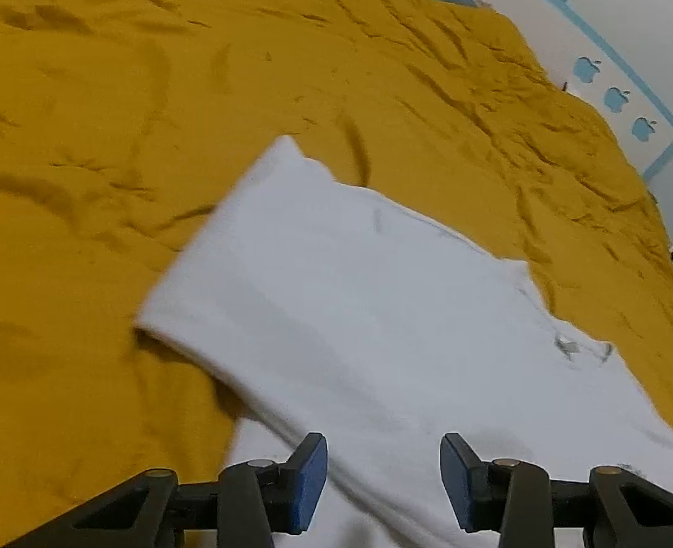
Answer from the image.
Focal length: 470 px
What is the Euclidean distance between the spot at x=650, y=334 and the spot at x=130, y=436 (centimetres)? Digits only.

79.3

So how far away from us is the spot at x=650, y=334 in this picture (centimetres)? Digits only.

65.8

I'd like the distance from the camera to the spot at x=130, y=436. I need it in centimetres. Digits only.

15.6

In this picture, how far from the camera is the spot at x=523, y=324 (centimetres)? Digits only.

41.6

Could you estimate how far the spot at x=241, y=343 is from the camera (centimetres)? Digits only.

20.6

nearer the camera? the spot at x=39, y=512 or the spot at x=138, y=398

spot at x=39, y=512

